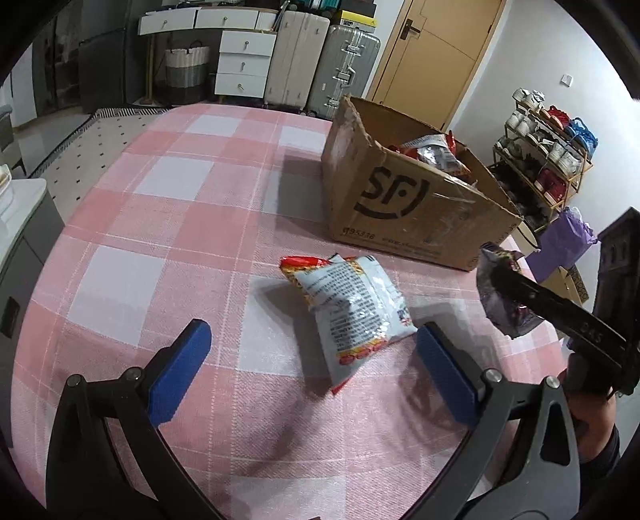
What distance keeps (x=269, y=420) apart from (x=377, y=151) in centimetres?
23.8

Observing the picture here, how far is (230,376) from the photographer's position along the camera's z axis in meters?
0.169

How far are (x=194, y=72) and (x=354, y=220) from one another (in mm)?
2180

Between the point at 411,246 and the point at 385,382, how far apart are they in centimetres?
16.3

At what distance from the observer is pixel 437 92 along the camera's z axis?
2.267 metres

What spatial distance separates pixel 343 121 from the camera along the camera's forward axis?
0.943 feet

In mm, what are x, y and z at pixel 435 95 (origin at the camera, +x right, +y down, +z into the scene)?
(1486, -1956, 2306)

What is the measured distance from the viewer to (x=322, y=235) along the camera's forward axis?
0.291 meters

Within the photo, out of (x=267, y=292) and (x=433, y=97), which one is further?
(x=433, y=97)

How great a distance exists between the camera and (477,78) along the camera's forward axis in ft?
6.657

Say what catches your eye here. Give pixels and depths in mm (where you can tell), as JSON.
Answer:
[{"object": "door", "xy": [436, 52]}, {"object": "box", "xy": [400, 200], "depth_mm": 234}, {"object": "shoe rack", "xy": [548, 156]}]

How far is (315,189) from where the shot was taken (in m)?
0.346

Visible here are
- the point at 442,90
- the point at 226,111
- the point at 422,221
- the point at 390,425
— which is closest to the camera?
the point at 390,425

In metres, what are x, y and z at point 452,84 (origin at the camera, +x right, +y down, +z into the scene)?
(1.711, -2.108, 2.144)

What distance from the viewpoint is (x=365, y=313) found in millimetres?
171

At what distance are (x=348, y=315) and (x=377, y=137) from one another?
0.302 m

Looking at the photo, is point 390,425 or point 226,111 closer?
point 390,425

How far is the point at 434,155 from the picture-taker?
303 mm
